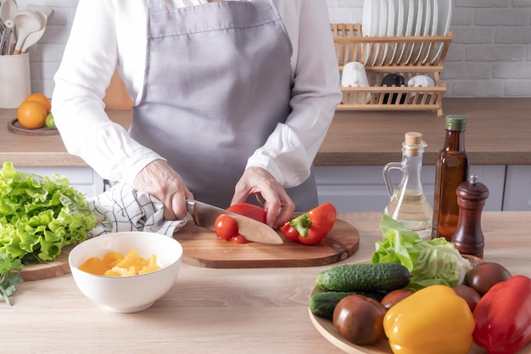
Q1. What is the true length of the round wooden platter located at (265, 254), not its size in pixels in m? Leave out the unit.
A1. 0.32

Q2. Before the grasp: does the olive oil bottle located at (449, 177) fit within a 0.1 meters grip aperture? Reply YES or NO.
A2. YES

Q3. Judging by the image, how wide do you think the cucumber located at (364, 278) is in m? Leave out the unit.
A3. 0.04

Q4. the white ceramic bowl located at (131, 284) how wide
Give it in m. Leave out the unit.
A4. 0.17

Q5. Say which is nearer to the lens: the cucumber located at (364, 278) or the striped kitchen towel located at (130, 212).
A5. cucumber

